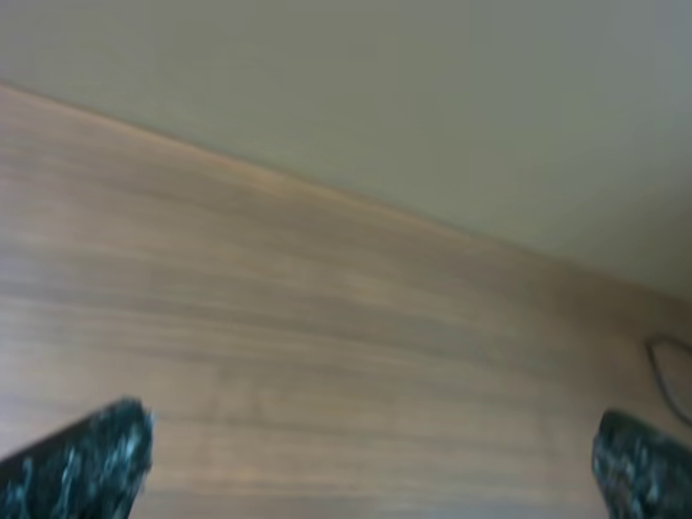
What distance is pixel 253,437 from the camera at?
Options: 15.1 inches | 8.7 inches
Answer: 15.1 inches
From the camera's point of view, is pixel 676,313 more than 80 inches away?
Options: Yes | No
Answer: No
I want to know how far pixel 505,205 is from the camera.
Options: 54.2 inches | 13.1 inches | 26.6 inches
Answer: 26.6 inches
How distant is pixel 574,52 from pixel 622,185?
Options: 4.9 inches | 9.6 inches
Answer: 9.6 inches
